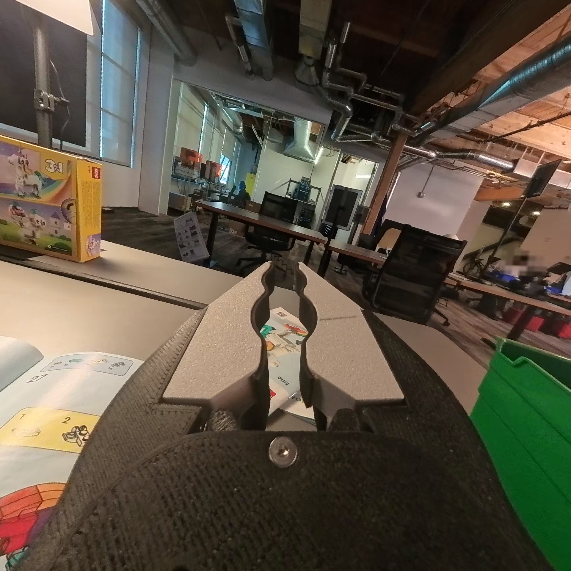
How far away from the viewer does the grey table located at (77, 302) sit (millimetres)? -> 260 millimetres
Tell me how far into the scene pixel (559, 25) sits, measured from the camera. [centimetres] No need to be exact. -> 228 centimetres
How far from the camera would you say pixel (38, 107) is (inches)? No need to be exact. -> 19 inches
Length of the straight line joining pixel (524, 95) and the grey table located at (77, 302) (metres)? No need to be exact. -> 4.07 metres
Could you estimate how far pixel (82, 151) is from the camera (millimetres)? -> 3380 millimetres
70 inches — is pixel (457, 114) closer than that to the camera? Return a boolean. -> False
